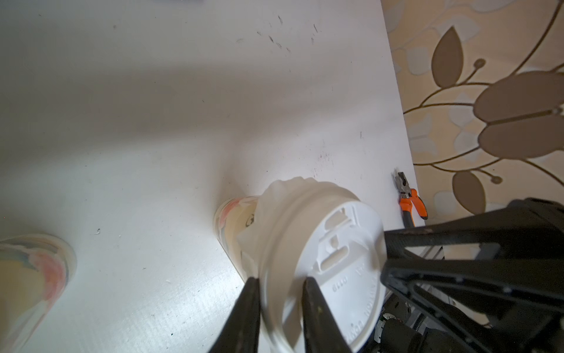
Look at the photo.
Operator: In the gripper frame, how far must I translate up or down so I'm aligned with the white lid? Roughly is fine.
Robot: Up: 2 cm
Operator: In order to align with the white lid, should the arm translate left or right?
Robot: Right
